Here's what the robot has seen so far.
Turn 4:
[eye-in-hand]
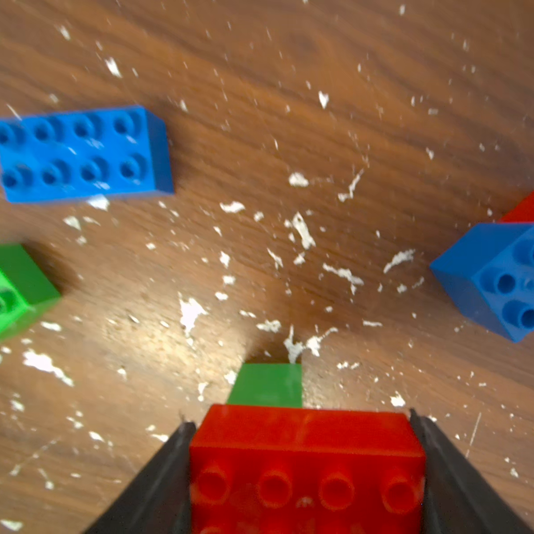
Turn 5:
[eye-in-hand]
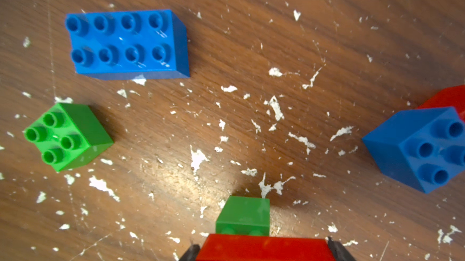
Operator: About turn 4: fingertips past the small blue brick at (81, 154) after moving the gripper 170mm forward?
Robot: Yes.
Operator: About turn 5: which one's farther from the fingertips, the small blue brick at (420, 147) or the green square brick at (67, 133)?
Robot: green square brick
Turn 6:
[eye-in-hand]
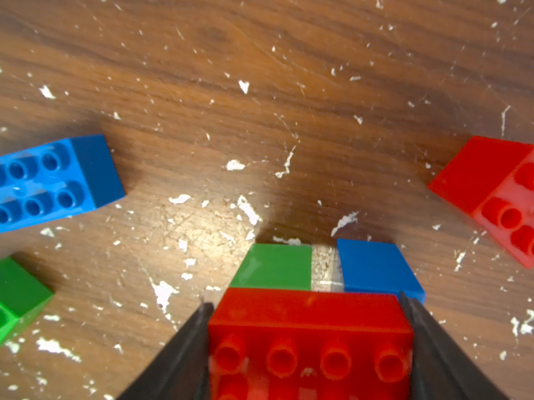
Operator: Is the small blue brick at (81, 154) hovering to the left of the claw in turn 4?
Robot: Yes.
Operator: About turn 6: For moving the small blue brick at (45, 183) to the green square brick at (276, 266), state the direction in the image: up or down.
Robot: down
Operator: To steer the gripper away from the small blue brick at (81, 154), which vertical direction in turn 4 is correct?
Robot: down
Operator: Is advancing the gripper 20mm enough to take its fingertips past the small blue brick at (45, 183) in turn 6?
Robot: No.
